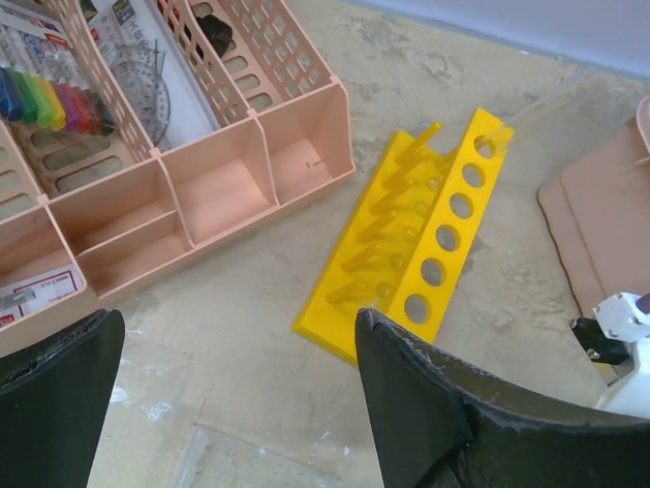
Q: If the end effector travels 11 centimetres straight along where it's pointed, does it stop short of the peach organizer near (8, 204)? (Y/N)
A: Y.
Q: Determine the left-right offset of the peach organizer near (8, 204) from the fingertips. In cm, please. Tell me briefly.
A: Roughly 20.0 centimetres left for the peach organizer near (8, 204).
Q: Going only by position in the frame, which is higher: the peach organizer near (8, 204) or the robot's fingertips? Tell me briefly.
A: The peach organizer near (8, 204) is higher in the frame.
